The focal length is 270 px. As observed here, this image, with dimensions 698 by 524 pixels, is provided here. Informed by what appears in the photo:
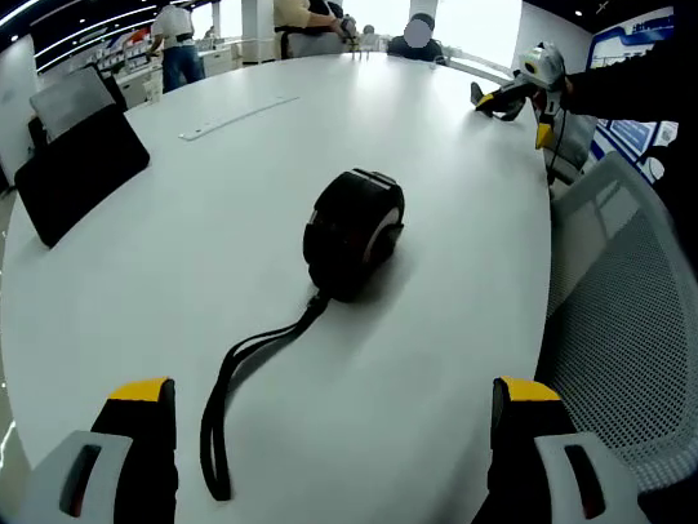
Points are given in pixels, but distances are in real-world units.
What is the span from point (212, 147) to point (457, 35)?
5.285 m

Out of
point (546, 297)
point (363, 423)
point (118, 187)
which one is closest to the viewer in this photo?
point (363, 423)

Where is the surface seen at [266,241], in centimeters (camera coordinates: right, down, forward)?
(-8.1, -1.9, 25.9)

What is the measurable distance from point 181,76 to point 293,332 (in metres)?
3.111

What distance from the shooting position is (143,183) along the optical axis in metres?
0.317

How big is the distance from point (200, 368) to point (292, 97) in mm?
641

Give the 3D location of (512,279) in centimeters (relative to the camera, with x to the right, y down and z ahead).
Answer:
(17.6, 2.0, 25.6)

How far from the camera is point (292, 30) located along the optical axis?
1.071m

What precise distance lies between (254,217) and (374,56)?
167.4 centimetres

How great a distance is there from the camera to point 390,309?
223 millimetres

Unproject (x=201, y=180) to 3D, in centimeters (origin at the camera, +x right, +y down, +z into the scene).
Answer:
(-20.1, -11.2, 32.4)

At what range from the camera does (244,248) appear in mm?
250

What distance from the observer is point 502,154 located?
18.40 inches

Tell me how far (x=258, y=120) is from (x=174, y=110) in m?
0.340

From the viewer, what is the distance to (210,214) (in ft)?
0.913

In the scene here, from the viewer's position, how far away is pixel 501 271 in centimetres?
26.2

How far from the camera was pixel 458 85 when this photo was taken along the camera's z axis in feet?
3.146

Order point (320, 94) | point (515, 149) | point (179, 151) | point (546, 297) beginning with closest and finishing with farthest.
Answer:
point (546, 297) < point (179, 151) < point (515, 149) < point (320, 94)

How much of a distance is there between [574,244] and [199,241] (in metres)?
0.481

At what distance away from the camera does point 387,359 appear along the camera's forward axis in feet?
0.639

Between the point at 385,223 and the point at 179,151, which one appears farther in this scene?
the point at 179,151

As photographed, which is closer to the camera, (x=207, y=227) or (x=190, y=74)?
(x=207, y=227)

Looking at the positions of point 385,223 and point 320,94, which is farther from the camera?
point 320,94
